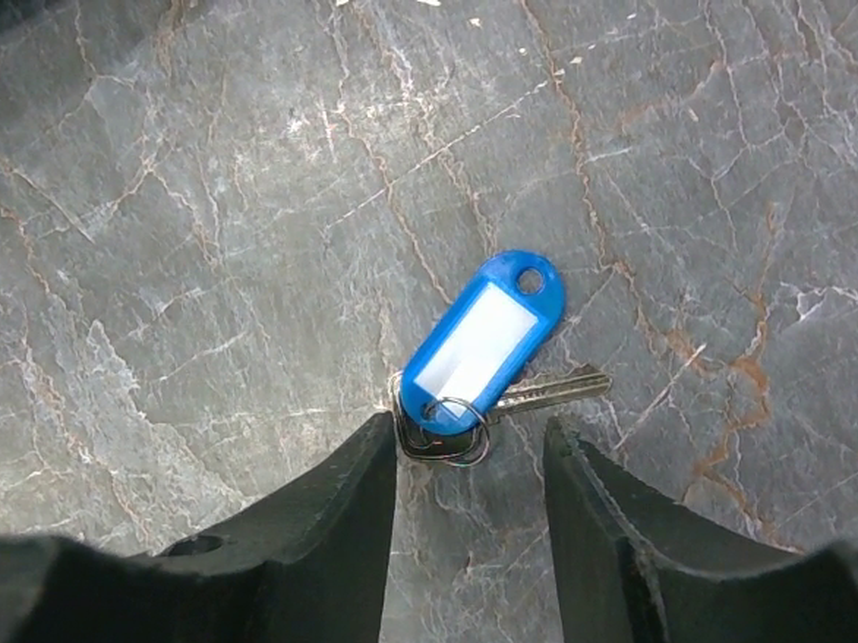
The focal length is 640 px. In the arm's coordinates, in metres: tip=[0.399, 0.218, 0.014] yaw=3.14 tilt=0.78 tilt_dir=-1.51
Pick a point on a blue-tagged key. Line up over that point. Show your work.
Blue-tagged key: pixel (498, 322)
Where the gripper would land: (469, 423)
Error right in the picture ≈ 0.007 m
Error up in the picture ≈ 0.024 m
Picture right, in the arm's axes = (cos(yaw), sin(yaw)) = (cos(3.14), sin(3.14)) = (-1.000, 0.002)
Picture up, in the arm's axes = (-sin(yaw), cos(yaw)) = (-0.002, -1.000)
Move = error right · picture right + error up · picture up = 0.007 · (-1.000, 0.002) + 0.024 · (-0.002, -1.000) = (-0.007, -0.024) m
Goal = tip + move = (0.399, 0.218) + (-0.007, -0.024) = (0.392, 0.194) m
Length of the move = √((-0.007)² + (-0.024)²) = 0.025 m
Lined up already (within 0.02 m)? 0.025 ≥ 0.02, so no
